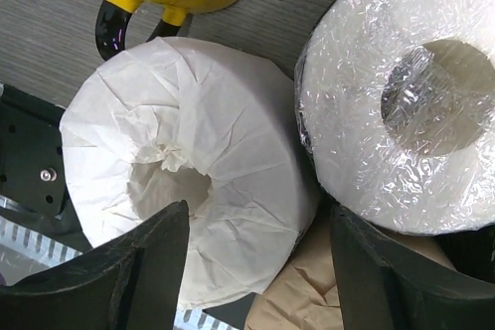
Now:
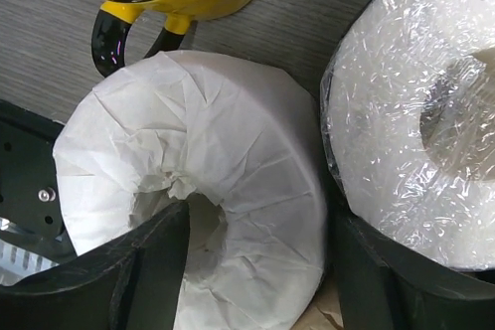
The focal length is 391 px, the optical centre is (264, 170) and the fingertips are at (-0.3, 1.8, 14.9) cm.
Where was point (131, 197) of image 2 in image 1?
[129, 166]
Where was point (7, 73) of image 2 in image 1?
[13, 59]
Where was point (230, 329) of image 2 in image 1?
[214, 286]
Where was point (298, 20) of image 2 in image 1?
[286, 15]
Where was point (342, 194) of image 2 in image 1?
[311, 164]
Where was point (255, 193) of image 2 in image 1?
[238, 163]
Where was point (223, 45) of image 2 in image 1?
[216, 36]
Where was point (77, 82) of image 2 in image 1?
[78, 70]
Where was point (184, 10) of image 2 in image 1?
[180, 2]
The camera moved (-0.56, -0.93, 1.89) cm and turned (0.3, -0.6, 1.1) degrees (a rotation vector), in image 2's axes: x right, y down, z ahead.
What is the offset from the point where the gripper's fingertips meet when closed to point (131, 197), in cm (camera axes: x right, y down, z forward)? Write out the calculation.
Match in image 1: (129, 166)
Lens distortion: small
Corrected for the turn = (129, 166) rotated by (-0.3, 0.6, -1.1) degrees = (134, 171)
Parallax in y = 171 - 197 = -26 px
Pixels from centre = 171 - 170 = 1 px
Depth = (focal length · move down - pixels from centre · move ahead) / parallax = (391 · (-0.93) - 1 · 1.89) / (-26) = (-363.63 - 1.89) / (-26) = -365.52 / (-26) = 14.1 cm
Right of the camera = (x - centre x) · depth / focal length = (131 - 264) · 14.1 / 391 = -4.8 cm
Down from the camera = (y - centre y) · depth / focal length = (197 - 170) · 14.1 / 391 = 1.0 cm
From the fingertips = (right, down, depth) - fingertips = (-4.8, 1.0, 14.1) - (-0.3, 1.8, 14.9) = (-4.5, -0.8, -0.8) cm
Would the fingertips close on that exact spot? maybe
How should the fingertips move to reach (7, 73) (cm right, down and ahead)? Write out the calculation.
Match in image 1: (13, 59)
Lens distortion: small
Corrected for the turn = (13, 59) rotated by (-0.3, 0.6, -1.1) degrees = (17, 67)
Parallax in x = 17 - 7 = 10 px
Pixels from centre = 17 - 264 = -247 px
Depth = (focal length · move right - pixels from centre · move ahead) / parallax = (391 · (-0.56) - (-247) · 1.89) / 10 = (-218.96 - (-466.83)) / 10 = 247.87 / 10 = 24.8 cm
Right of the camera ≈ -16.6 cm
Down from the camera ≈ -6.3 cm
From the fingertips = (right, down, depth) - fingertips = (-16.6, -6.3, 24.8) - (-0.3, 1.8, 14.9) = (-16.3, -8.1, 9.9) cm
Would the fingertips close on that exact spot? no
